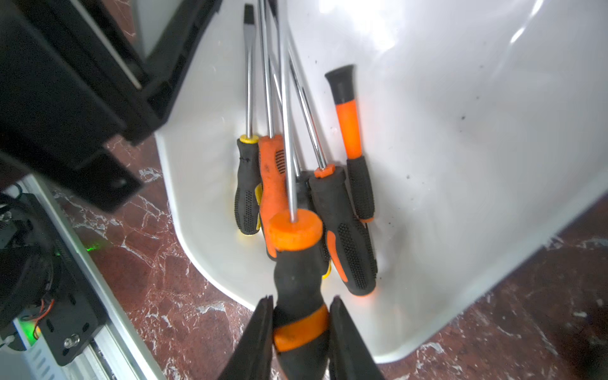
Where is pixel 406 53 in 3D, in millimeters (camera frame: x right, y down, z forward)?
(58, -68, 116)

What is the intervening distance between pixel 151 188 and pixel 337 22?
0.819 feet

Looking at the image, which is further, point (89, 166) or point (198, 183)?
point (198, 183)

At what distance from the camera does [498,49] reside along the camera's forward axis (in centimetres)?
9.7

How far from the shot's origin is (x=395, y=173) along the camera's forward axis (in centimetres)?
13.8

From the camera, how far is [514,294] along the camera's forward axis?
167 mm

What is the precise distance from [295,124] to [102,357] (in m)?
0.324

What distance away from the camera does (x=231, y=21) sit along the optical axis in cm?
12.2

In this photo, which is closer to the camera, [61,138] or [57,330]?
[61,138]

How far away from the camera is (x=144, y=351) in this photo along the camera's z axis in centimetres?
23.1

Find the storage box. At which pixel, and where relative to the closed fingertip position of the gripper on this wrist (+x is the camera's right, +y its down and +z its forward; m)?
(460,131), offset (0.085, -0.078, 0.018)

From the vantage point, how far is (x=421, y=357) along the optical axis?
0.176m

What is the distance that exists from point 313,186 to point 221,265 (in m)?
0.093

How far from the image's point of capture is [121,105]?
0.253 ft

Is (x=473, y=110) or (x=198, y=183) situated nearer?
(x=473, y=110)

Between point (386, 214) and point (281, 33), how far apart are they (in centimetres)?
12.9

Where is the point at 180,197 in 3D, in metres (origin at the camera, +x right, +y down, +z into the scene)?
(-0.076, 0.006, 0.137)

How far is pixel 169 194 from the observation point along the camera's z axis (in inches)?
5.17
